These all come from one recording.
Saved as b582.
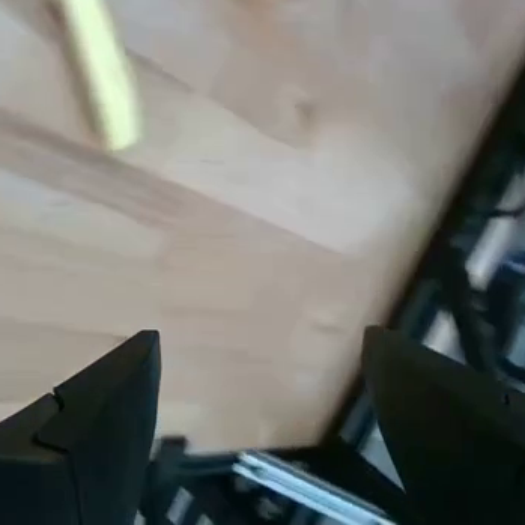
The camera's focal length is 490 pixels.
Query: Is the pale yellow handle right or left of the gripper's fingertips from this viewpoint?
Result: Left
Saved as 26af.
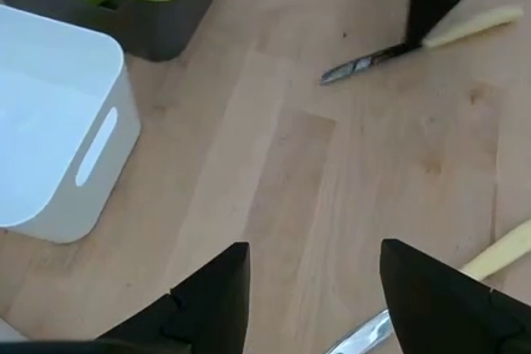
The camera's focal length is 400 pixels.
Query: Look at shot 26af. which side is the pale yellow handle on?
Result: Right
